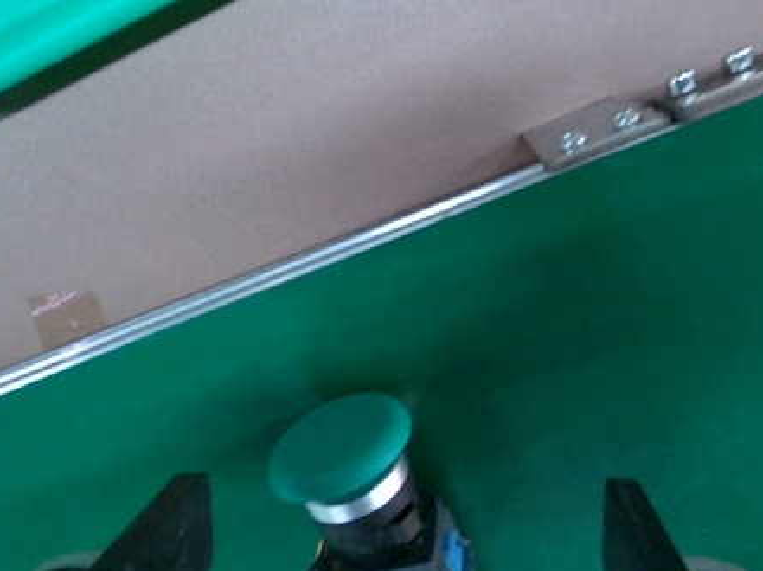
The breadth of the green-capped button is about 41 mm.
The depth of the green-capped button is 181 mm.
